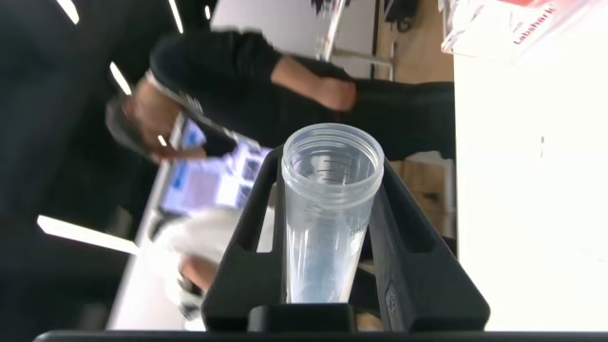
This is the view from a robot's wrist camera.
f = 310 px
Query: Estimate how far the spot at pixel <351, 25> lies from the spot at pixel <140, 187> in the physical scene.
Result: Around 353 centimetres.
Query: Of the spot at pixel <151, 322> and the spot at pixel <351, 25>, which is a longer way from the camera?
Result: The spot at pixel <351, 25>.
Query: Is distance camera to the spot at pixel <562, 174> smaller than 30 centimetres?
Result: Yes.
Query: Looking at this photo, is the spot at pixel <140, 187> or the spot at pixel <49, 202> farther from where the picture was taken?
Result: The spot at pixel <140, 187>.
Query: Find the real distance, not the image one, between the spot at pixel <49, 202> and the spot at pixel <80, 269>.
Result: Around 86 centimetres.
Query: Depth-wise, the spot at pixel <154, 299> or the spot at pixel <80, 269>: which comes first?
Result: The spot at pixel <154, 299>.
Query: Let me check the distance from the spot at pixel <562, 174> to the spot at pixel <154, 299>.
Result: Around 320 centimetres.
